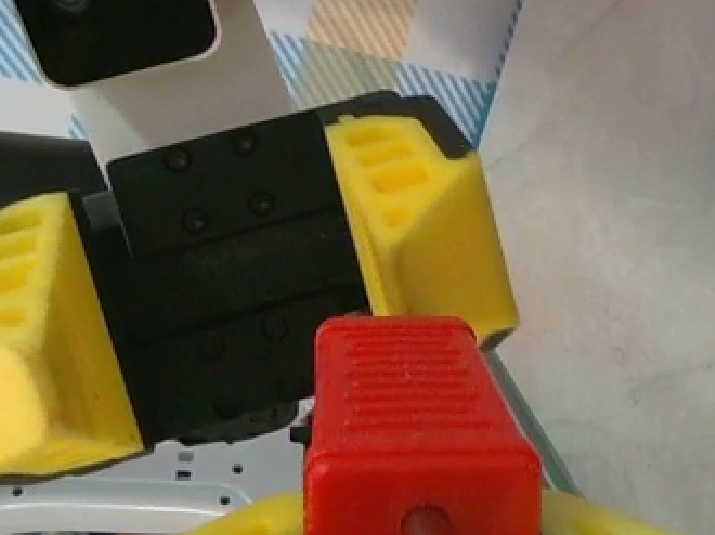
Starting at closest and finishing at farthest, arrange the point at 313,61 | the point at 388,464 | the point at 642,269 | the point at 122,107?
the point at 388,464 → the point at 122,107 → the point at 642,269 → the point at 313,61

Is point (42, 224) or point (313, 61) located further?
point (313, 61)

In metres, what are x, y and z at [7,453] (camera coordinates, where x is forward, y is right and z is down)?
(0.136, -0.054, 0.029)

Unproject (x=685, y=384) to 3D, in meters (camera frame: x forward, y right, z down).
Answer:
(0.407, 0.159, 0.056)

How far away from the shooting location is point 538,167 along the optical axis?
0.609 m

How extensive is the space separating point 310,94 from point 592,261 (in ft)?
1.079

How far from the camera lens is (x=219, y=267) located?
205 millimetres

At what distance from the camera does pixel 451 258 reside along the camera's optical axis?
0.467 feet

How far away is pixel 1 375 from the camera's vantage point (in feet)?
0.433

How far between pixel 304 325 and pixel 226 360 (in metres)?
0.020

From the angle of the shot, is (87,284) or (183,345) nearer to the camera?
(87,284)

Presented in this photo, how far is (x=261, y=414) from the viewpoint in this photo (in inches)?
8.52

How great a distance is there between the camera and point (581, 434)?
1.617 ft

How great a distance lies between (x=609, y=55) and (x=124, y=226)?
0.412 meters

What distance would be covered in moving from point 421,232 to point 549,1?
21.70 inches

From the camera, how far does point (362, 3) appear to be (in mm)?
715

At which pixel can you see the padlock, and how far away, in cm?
[417, 520], 7.3 cm

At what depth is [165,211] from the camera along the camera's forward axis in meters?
0.200
